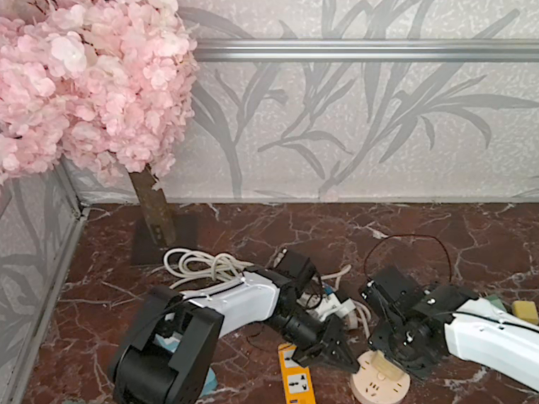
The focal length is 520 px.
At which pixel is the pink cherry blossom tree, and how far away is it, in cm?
(83, 60), 59.2 cm
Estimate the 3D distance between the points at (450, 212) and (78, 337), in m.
0.84
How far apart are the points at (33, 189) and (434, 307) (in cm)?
89.1
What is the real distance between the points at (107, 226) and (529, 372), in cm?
95.6
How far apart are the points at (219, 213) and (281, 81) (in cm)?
34.0
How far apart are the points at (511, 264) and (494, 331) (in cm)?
60.8
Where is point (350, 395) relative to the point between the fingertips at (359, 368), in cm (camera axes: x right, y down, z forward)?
-1.1, 5.5, 3.3
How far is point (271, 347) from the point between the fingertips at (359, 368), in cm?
18.5
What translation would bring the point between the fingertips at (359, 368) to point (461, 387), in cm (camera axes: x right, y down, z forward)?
19.1, 4.6, 5.4
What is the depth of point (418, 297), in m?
0.70
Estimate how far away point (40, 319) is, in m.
1.08
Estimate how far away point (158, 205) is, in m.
1.05
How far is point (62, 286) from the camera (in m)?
1.10
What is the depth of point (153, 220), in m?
1.08
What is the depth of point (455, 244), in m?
1.15
